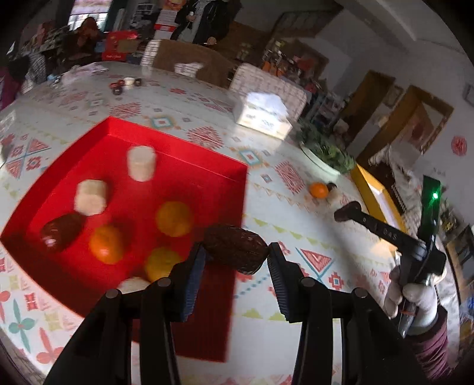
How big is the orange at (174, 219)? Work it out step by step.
Actual span ≈ 3.4 cm
Endpoints: (174, 201), (174, 237)
Apparent span = 237 − 201 = 36 px
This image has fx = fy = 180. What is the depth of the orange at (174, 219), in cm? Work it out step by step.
Distance = focal length × actual span / apparent span = 180 × 3.4 / 36 = 17.0 cm
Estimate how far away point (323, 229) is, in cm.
29.3
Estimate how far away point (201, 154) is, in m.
0.25
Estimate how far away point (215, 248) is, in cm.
11.1
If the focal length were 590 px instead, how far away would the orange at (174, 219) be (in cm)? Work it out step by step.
Distance = focal length × actual span / apparent span = 590 × 3.4 / 36 = 55.7 cm
